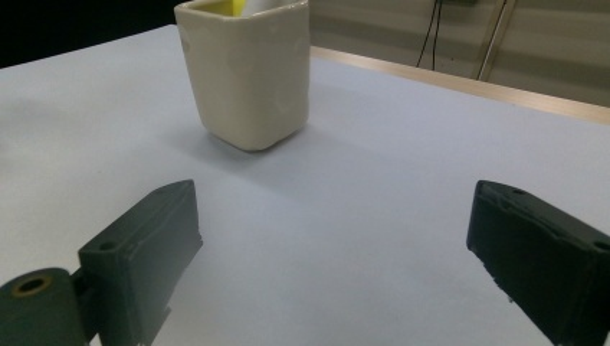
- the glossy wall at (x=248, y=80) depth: 21.7 cm
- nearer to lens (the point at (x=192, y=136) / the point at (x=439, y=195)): the point at (x=439, y=195)
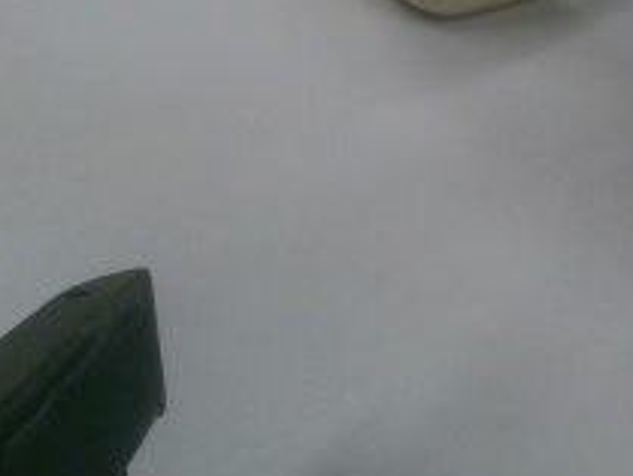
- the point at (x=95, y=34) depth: 25.3 cm
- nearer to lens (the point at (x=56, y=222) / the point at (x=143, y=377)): the point at (x=143, y=377)
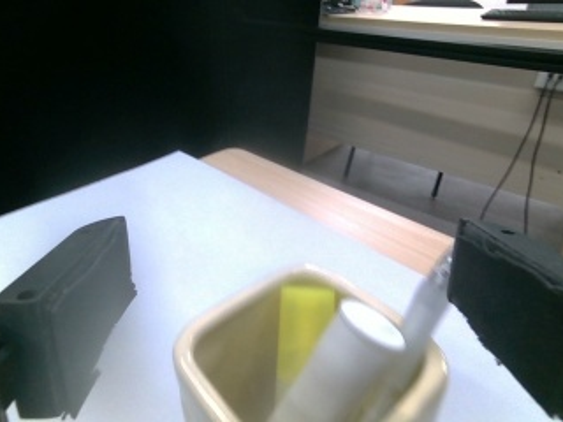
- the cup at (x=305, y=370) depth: 14.0 cm
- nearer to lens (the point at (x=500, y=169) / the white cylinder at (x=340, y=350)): the white cylinder at (x=340, y=350)
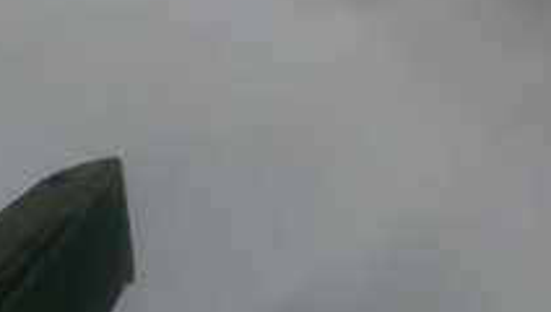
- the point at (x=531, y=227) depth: 16.4 cm
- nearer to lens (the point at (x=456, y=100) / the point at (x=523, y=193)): the point at (x=523, y=193)
